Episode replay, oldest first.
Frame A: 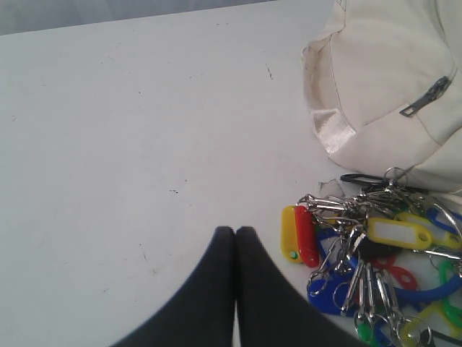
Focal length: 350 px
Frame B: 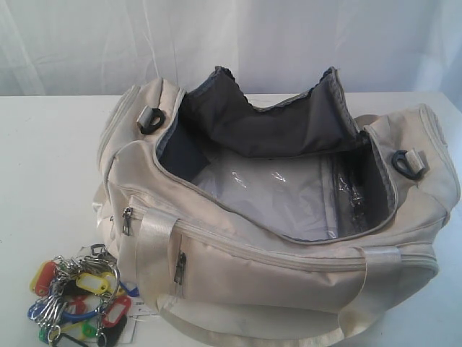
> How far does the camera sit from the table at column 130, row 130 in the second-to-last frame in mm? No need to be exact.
The camera is 411 millimetres from the table at column 130, row 130 in the second-to-last frame.
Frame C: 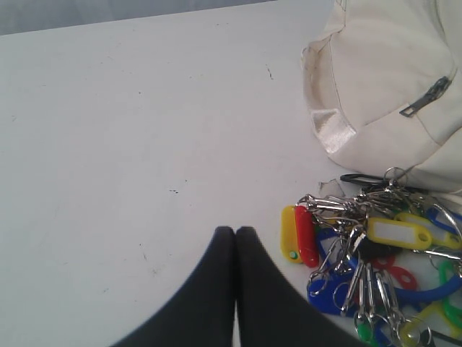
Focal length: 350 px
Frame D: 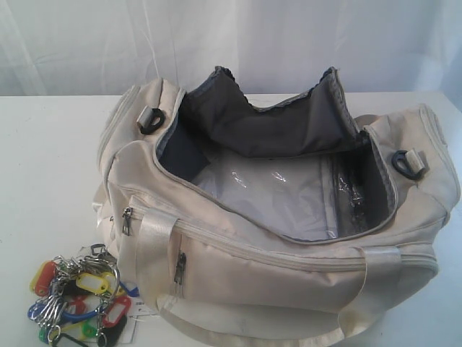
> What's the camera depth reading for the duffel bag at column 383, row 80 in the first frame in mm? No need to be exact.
Maybe 314 millimetres.
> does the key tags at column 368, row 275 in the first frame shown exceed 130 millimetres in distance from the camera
Yes.
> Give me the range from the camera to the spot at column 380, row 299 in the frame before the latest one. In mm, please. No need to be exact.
I'd estimate 225 millimetres.
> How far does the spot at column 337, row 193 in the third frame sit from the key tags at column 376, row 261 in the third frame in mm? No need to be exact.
Just about 74 millimetres.
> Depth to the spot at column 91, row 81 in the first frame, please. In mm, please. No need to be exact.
Around 501 millimetres.
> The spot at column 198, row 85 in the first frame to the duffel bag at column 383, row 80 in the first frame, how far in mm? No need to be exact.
Roughly 238 millimetres.
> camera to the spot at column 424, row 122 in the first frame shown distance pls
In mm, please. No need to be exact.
Approximately 263 millimetres.
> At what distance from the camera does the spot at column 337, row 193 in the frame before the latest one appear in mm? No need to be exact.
318 millimetres.
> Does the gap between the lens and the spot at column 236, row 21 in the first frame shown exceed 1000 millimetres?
No.
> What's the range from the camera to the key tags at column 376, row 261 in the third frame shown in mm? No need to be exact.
Somewhere near 257 millimetres.
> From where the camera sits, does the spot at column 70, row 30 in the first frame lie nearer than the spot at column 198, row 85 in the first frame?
No.
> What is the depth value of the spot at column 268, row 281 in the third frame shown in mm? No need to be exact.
Somewhere near 83 millimetres.
